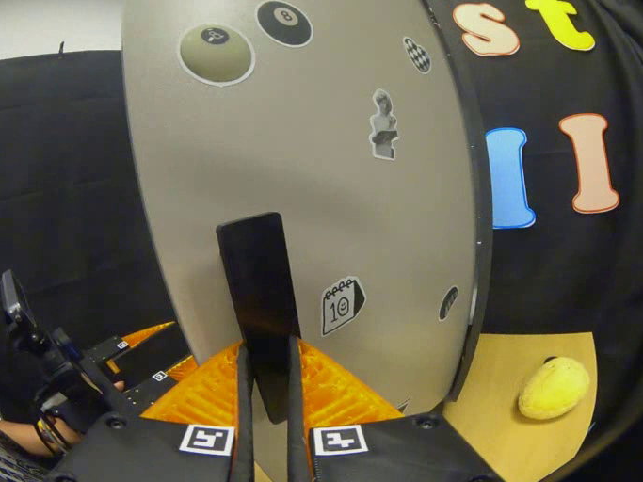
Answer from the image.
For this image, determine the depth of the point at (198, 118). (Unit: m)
0.118m
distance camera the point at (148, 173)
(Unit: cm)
10.5cm
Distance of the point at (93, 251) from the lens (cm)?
53.7cm
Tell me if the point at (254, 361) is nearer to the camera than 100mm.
No
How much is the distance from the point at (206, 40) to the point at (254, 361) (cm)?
18.7cm
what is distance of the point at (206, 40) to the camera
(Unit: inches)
4.5in
